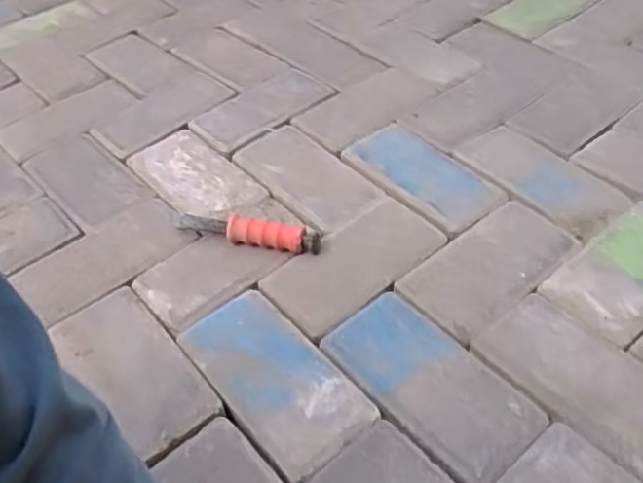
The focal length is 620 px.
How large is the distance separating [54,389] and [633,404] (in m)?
0.493

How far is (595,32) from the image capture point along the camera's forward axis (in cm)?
107.6

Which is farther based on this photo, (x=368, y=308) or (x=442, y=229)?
(x=442, y=229)

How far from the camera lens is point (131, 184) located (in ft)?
2.729

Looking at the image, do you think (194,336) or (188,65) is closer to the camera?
(194,336)

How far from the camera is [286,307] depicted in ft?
2.172

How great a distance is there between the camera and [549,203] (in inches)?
29.91

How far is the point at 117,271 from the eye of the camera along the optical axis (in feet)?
2.355

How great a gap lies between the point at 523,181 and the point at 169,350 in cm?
48.0

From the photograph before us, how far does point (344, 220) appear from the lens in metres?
0.753

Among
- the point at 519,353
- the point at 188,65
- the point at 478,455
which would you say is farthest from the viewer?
the point at 188,65

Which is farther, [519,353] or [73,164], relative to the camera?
[73,164]

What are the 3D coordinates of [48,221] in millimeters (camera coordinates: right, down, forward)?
(-346, -25, 787)

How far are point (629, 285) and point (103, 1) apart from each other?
107.8 centimetres

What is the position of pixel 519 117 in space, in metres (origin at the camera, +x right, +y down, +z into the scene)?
(0.285, -0.179, 0.895)

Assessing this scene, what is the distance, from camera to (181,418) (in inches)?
22.78

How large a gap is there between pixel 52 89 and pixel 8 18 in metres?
0.334

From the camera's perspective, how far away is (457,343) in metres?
0.618

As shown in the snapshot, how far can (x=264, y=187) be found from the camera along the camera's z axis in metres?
0.803

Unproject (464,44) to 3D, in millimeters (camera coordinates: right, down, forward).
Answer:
(236, -327, 1031)

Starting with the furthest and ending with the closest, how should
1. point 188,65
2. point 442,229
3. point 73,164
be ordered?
point 188,65 → point 73,164 → point 442,229

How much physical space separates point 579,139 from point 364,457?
0.552 meters

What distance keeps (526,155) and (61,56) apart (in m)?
0.794
